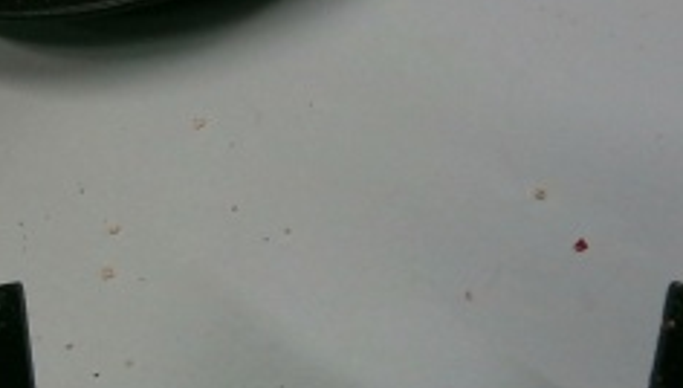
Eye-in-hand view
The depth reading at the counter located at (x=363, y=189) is 15 centimeters.
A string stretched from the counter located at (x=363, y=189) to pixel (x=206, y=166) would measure 4 centimeters.
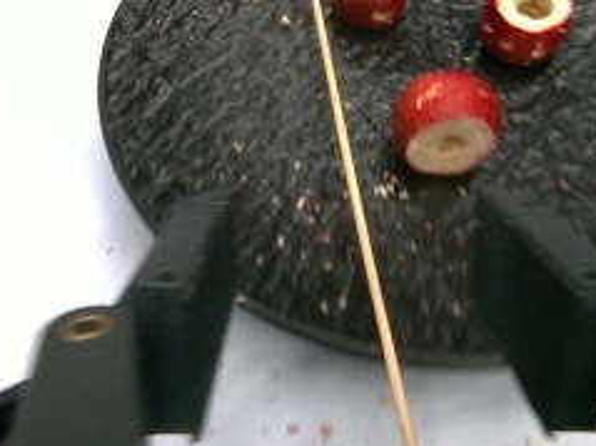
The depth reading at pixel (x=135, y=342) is 7 centimeters.
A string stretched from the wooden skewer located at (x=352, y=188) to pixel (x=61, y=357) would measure 11 centimeters.
